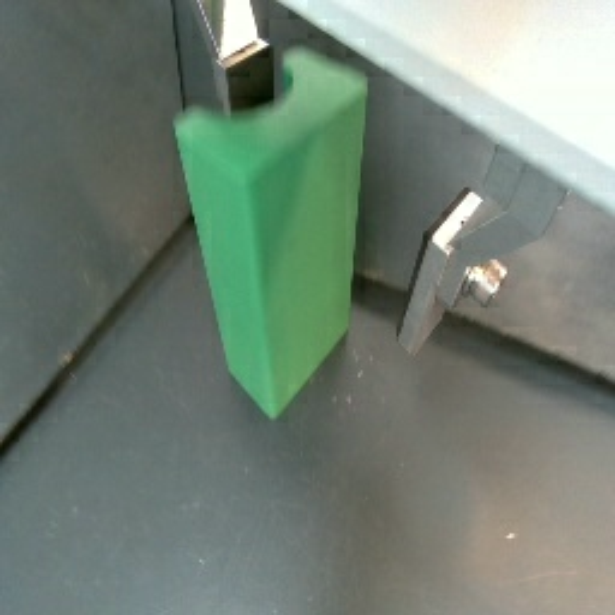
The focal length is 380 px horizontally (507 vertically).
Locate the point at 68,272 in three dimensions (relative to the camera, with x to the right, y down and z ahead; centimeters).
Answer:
(-12.0, -1.4, 19.3)

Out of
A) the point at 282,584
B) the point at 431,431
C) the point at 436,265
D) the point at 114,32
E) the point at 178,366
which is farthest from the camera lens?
the point at 114,32

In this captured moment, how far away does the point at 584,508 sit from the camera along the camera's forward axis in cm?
15.4

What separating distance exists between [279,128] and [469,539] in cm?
13.7

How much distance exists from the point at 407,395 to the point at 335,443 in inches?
1.60

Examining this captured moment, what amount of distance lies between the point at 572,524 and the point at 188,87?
276mm

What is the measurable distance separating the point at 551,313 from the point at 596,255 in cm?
2.7

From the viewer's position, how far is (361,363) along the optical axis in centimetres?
19.3

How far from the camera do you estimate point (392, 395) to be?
183mm

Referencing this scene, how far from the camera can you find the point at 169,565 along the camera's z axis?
147 millimetres

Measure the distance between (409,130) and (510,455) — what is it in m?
0.130

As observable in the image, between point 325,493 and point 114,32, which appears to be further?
point 114,32

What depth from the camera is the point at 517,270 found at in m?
0.183

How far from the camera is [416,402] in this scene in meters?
0.181

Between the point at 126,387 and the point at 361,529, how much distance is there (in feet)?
0.408

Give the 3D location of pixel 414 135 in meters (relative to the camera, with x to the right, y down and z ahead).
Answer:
(0.061, -0.070, 0.200)

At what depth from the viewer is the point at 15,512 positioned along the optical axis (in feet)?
0.521

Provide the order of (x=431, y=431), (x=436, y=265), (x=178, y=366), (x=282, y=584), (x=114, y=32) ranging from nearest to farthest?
(x=436, y=265)
(x=282, y=584)
(x=431, y=431)
(x=178, y=366)
(x=114, y=32)

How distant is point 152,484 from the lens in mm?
164

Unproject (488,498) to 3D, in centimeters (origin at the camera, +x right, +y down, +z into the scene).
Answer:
(7.9, 5.9, 15.7)

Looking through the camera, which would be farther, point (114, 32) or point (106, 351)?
point (114, 32)

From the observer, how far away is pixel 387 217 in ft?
0.670

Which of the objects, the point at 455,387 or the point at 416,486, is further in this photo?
the point at 455,387
